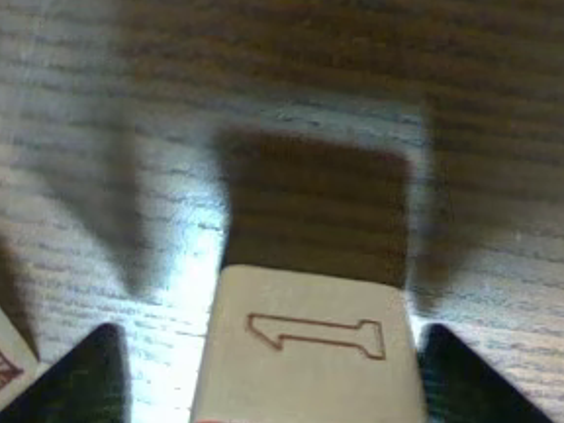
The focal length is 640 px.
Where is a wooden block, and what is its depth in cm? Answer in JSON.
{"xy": [310, 404], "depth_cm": 7.7}
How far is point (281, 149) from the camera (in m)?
0.090
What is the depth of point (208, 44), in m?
0.084
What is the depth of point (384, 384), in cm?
8.1
